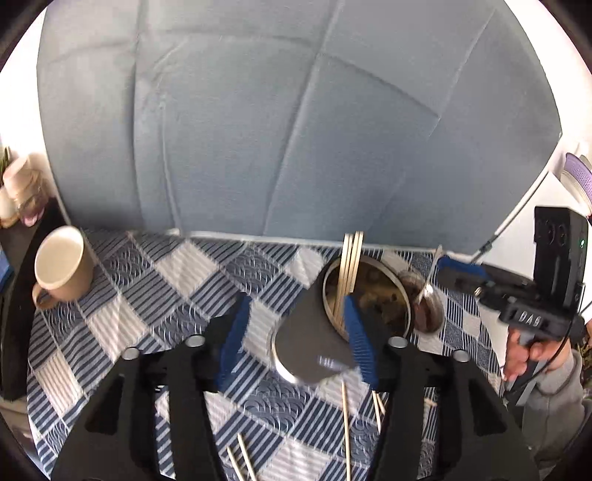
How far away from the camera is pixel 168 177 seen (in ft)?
0.866

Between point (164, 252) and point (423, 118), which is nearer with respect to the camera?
point (423, 118)

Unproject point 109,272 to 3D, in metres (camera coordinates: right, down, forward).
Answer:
(-0.283, 0.048, 0.261)

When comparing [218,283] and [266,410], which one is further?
[218,283]

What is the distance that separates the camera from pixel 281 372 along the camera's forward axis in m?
0.264

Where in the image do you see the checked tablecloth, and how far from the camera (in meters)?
(148, 296), 0.268 meters

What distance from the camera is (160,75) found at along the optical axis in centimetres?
16.1

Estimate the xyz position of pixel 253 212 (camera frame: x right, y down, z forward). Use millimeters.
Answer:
(-64, -44, 348)

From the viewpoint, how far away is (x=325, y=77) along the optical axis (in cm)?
20.0

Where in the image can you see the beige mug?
(63, 266)

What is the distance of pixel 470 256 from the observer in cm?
66.7

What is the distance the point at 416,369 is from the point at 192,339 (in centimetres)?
7.9

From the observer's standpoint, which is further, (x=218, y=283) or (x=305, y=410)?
(x=218, y=283)

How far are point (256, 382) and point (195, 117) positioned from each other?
0.327 meters

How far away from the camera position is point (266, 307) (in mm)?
325

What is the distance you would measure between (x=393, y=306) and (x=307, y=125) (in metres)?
0.226

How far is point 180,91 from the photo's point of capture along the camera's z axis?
0.601 feet

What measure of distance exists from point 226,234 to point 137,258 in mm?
159

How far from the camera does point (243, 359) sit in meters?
0.263
